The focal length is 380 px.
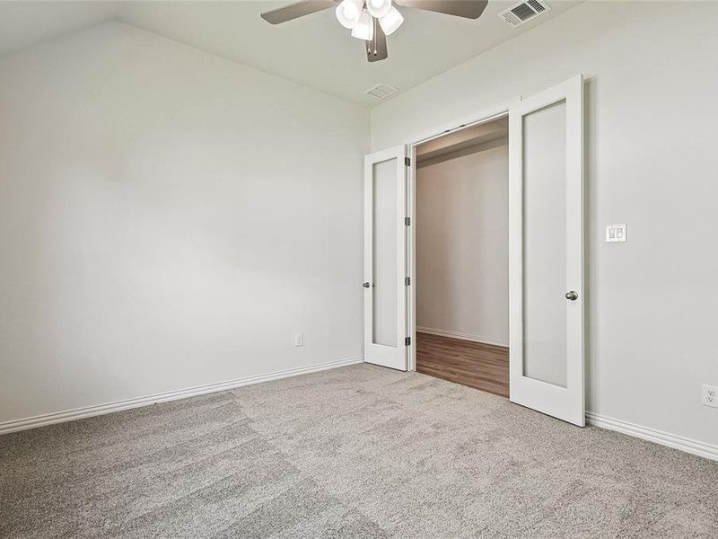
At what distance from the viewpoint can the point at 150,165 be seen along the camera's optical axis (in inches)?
122

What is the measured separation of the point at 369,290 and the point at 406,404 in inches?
63.8

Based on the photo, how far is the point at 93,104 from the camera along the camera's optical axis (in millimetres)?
2875

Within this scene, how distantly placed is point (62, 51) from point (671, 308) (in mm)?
4408

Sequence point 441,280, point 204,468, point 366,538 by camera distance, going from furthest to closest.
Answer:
point 441,280
point 204,468
point 366,538

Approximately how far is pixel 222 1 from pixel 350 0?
3.86ft

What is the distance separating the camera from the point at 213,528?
1.61 metres

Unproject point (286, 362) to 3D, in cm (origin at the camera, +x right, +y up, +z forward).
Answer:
(-72, -93, 386)

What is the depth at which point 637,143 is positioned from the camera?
2.42 meters

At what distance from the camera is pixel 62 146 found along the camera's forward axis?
276 centimetres

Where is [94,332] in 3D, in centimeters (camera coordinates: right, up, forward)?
(-195, -47, 286)

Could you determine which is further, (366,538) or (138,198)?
(138,198)

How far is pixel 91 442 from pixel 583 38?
4.27 m

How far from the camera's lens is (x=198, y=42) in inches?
128

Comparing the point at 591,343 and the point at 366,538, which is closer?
the point at 366,538

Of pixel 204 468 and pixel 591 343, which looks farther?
pixel 591 343

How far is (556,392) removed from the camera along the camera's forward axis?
271 cm

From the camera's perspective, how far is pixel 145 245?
3.08m

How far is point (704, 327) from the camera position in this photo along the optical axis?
2.16 m

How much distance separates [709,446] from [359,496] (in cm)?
202

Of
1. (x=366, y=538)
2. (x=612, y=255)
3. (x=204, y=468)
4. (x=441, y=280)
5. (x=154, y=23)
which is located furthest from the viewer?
(x=441, y=280)

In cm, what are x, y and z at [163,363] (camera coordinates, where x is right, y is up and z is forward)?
(-159, -77, 316)

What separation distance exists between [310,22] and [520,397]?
10.9 feet
